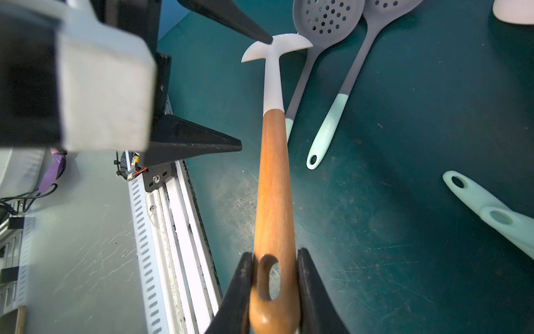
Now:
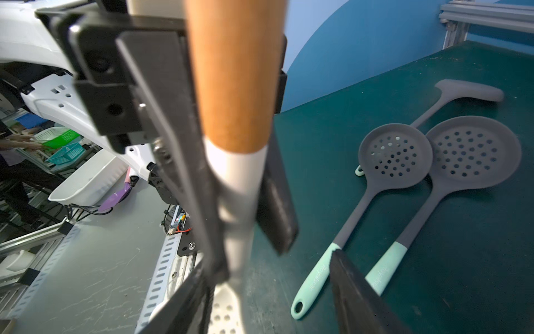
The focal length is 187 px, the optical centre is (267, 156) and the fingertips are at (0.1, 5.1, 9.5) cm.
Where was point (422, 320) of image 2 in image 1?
[363, 145]
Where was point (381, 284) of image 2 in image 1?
[330, 133]
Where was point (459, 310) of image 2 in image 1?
[390, 127]
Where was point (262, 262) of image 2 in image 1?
[228, 163]
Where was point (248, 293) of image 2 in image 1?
[223, 190]
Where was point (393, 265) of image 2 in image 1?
[338, 113]
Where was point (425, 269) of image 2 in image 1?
[363, 106]
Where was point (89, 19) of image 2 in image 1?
out of view
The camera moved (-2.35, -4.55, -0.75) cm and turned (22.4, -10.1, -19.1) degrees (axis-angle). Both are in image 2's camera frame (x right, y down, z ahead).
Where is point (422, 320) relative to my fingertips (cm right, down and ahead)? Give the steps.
Match in image 1: (363, 145)
Lens distortion: small, but non-square pixels can throw off triangulation
Depth ≈ 20.3 cm
Right of the camera ≈ 16.8 cm
Down from the camera ≈ 16.6 cm
Offset = (right, down, depth) − fingertips = (16.8, 16.6, 20.3) − (0.1, 5.1, 9.5) = (16.7, 11.5, 10.8) cm
If I closed now, would that point be between the fingertips? no
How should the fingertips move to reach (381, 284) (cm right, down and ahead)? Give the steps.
Match in image 1: (330, 133)
Lens distortion: small, but non-square pixels can throw off triangulation
Depth ≈ 22.8 cm
Right of the camera ≈ 13.9 cm
Down from the camera ≈ 14.6 cm
Offset = (right, down, depth) − fingertips = (13.9, 14.6, 22.8) − (0.1, 5.1, 9.5) = (13.8, 9.5, 13.3) cm
If I closed now, would that point be between the fingertips? no
